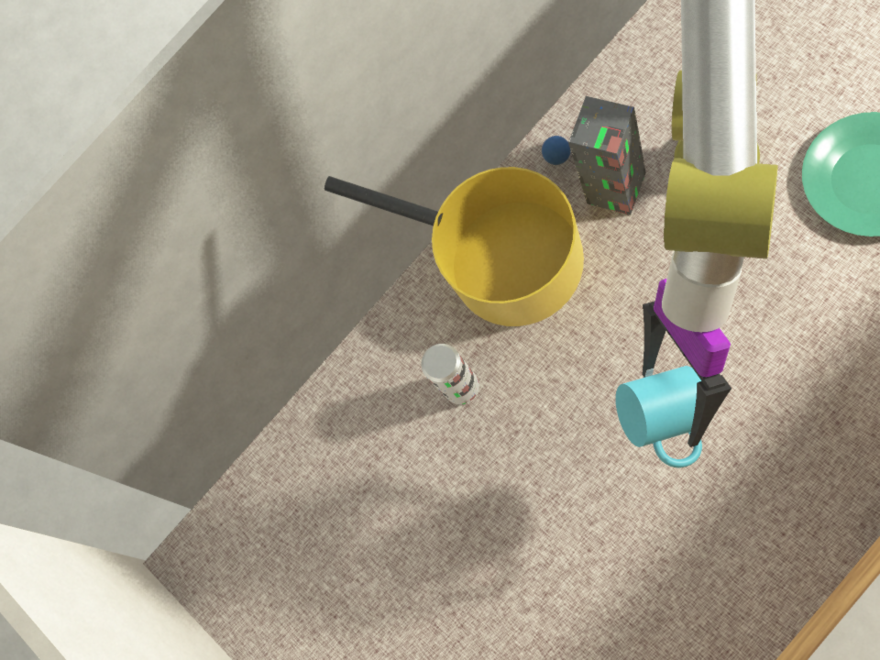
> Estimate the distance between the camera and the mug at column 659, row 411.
Around 4.5 ft
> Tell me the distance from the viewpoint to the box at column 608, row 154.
Around 5.1 ft
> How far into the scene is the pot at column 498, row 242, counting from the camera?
Around 5.8 ft
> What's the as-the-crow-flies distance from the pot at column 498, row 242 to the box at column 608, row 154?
Around 0.9 ft
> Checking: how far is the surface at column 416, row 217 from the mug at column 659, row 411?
Around 1.6 ft
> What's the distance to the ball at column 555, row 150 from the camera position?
Around 5.7 ft
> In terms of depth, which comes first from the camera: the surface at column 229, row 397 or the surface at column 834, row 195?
The surface at column 834, row 195
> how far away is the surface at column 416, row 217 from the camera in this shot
Around 5.5 ft
